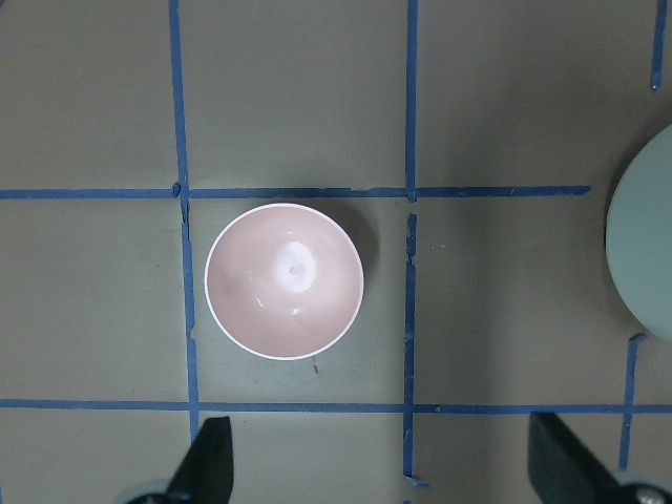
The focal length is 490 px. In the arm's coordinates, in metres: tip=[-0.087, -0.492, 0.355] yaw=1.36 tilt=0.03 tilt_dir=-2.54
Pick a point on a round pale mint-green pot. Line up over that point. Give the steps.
Round pale mint-green pot: pixel (649, 247)
Going straight down, the gripper lands at: (362, 286)
Error right in the image ≈ 0.259 m
Error up in the image ≈ 0.033 m
Image right, in the arm's axes = (cos(yaw), sin(yaw)) = (cos(1.36), sin(1.36)) = (0.209, 0.978)
Image up, in the arm's axes = (-sin(yaw), cos(yaw)) = (-0.978, 0.209)
Move = error right × image right + error up × image up = 0.259 × (0.209, 0.978) + 0.033 × (-0.978, 0.209) = (0.022, 0.260) m
New position = tip + move = (-0.087, -0.492) + (0.022, 0.260) = (-0.065, -0.232) m
Distance to move = √(0.022² + 0.260²) = 0.261 m
Lined up before the move (within 0.02 m)? 0.261 ≥ 0.02, so no
